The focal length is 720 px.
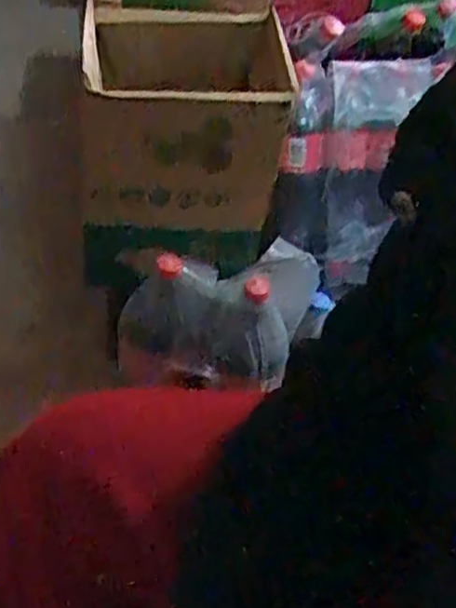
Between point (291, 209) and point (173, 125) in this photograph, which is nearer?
point (173, 125)

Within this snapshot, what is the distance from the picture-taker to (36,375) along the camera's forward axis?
1170 mm

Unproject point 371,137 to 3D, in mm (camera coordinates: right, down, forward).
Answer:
(176, -205, 926)

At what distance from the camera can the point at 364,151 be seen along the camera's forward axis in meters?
0.928

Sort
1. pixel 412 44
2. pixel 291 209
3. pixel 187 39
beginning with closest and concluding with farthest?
pixel 187 39 → pixel 291 209 → pixel 412 44

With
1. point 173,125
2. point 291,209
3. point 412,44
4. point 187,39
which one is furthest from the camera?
point 412,44

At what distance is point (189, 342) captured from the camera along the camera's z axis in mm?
844

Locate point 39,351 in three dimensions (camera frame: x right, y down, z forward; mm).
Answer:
(-305, 77, 1140)

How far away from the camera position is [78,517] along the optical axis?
1.697 ft

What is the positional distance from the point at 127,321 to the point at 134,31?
332 millimetres

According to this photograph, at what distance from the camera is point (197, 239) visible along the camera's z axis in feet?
2.873

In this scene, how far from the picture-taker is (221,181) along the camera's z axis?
0.823 metres

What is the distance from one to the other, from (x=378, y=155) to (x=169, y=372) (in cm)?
38.2

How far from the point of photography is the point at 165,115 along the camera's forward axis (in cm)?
74.1

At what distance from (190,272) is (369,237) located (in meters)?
0.287

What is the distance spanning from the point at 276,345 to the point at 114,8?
450 mm

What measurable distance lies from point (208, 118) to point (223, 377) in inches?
11.63

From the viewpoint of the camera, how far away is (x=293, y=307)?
0.860m

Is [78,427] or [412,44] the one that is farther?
[412,44]

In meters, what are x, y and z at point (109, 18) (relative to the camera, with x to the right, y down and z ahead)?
(-0.143, -0.340, 0.873)

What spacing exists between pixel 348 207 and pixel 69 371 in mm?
546

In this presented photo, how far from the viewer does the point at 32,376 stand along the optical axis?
1166mm

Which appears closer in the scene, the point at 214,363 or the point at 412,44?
the point at 214,363
